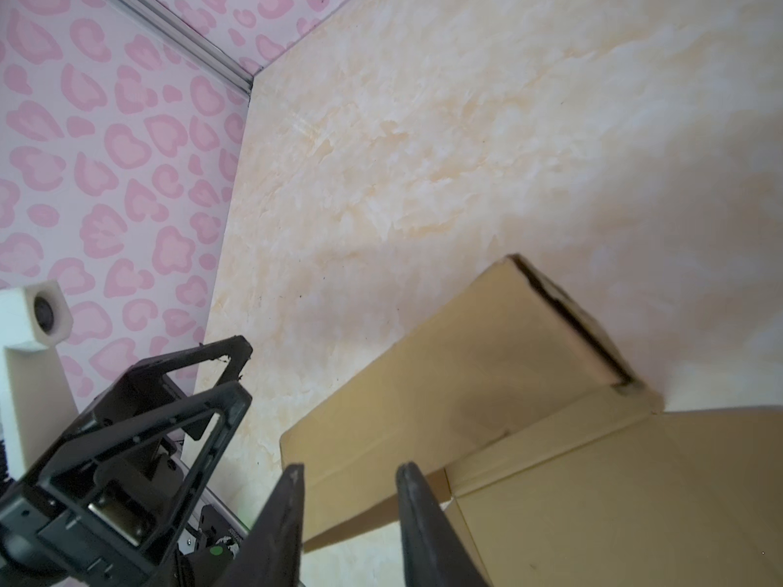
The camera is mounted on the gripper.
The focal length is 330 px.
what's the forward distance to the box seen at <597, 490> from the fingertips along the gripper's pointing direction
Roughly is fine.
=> About 7 cm.
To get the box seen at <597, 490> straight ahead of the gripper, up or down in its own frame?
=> Down.
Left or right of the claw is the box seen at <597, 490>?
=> Right.
